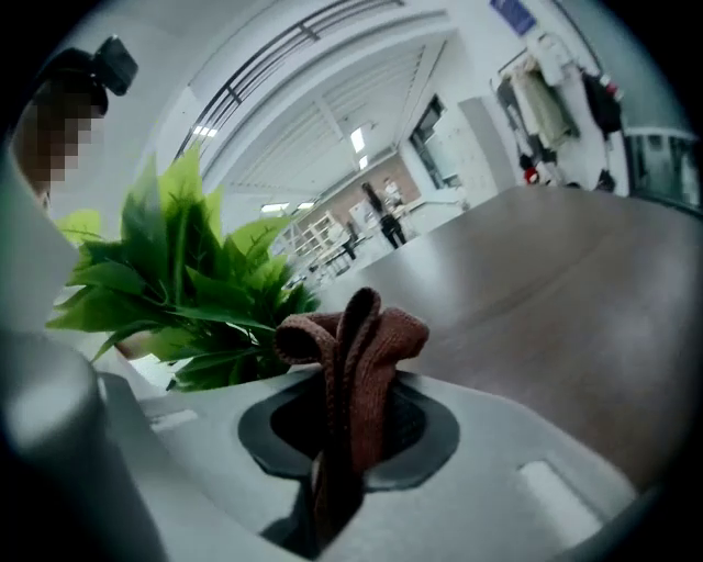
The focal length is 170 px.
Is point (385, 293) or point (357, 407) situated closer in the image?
point (357, 407)

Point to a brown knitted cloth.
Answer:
(352, 351)

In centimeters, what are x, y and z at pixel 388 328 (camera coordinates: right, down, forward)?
(1.7, 2.3, 8.0)

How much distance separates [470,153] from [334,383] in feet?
10.20

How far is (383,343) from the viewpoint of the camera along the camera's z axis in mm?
78

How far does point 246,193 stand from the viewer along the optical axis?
2.68 m

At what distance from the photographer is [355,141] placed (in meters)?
2.77

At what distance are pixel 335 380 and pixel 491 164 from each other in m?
2.93

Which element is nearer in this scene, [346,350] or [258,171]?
[346,350]

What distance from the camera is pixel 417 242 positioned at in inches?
20.20

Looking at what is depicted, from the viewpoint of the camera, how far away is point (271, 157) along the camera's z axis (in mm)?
2363

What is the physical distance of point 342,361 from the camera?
0.267 ft

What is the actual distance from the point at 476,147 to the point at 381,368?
2.94 meters

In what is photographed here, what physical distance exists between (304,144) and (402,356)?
3.74 metres

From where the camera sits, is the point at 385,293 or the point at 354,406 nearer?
the point at 354,406

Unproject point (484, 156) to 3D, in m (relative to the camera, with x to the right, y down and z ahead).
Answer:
(1.766, -1.708, 1.562)

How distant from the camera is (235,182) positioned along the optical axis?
7.787 feet

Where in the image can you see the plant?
(175, 285)

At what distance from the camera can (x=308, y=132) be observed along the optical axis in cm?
222.8
